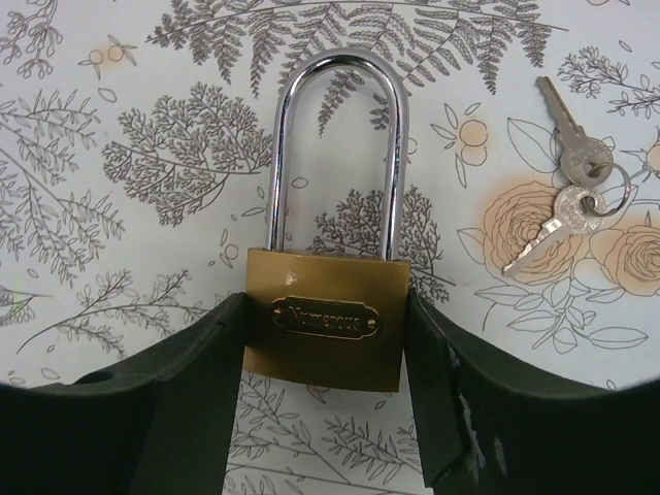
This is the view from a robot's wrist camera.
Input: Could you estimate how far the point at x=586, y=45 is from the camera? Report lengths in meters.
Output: Approx. 0.148 meters
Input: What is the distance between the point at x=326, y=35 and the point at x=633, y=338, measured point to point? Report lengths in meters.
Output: Approx. 0.165 meters
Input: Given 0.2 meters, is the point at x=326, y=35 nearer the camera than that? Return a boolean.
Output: True
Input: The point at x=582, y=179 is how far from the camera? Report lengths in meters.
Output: Approx. 0.146 meters
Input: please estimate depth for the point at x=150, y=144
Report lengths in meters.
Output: Approx. 0.168 meters
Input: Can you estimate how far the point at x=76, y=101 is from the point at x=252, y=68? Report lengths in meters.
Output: Approx. 0.078 meters
